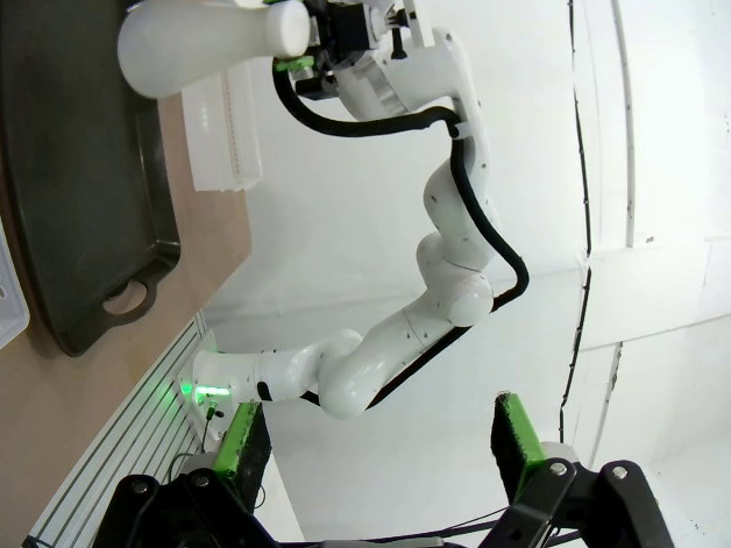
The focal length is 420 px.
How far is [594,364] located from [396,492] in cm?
119.4

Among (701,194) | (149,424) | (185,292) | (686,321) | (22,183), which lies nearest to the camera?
(22,183)

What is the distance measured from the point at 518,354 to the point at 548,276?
1.213ft

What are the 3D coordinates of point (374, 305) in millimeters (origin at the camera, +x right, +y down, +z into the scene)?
(37, 133, 1785)

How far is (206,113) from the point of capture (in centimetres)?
61.2

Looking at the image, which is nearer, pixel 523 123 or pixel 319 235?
pixel 523 123

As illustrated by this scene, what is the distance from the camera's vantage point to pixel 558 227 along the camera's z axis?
5.119 ft

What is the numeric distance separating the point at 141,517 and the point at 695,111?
216.9cm

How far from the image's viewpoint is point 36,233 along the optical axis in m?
0.28

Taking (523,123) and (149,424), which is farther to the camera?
(523,123)

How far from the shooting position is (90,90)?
36.2 cm

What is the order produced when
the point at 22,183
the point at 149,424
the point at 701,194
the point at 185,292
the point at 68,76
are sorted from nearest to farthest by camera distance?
the point at 22,183
the point at 68,76
the point at 185,292
the point at 149,424
the point at 701,194

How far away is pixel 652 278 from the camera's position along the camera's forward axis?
163.6 cm

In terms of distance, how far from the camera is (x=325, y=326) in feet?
5.95

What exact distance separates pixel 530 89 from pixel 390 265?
89.4cm

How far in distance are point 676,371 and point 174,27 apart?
2.55 meters

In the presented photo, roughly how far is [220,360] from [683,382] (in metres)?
2.39

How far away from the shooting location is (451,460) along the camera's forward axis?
1935mm

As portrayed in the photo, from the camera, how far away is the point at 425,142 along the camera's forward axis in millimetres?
1533

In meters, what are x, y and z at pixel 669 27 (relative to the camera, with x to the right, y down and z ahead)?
(1.329, -1.084, 1.266)

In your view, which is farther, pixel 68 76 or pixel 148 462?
pixel 148 462

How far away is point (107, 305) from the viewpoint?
389 mm

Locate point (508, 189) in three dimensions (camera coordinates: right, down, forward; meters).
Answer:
(0.538, -0.321, 1.514)
